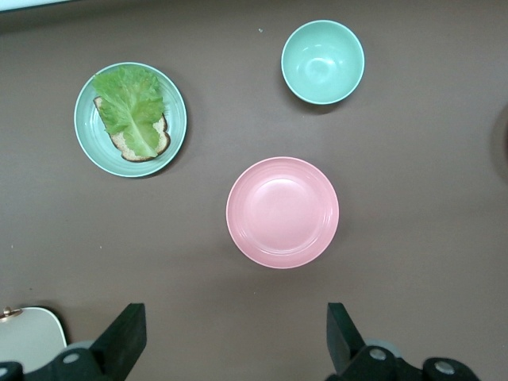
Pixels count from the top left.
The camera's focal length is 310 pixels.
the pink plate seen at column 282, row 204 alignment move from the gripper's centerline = 5.8 cm to the right, 0.9 cm up
